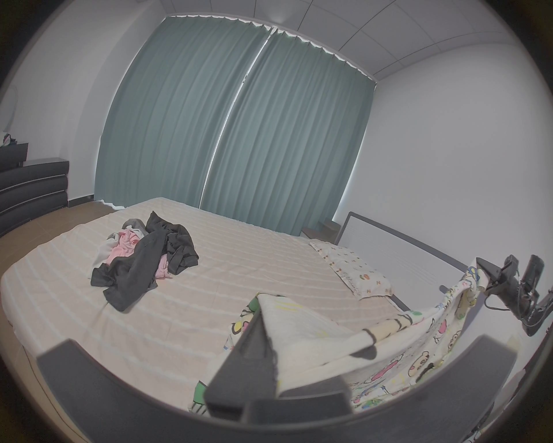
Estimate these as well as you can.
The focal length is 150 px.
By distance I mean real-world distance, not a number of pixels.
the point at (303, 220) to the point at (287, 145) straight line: 0.93 m
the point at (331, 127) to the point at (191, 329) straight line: 2.13 m
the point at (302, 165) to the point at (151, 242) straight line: 1.63 m
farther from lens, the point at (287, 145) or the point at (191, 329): the point at (287, 145)
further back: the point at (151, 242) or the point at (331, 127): the point at (331, 127)
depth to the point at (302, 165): 1.68 m
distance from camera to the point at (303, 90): 1.39 m
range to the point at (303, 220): 1.91 m
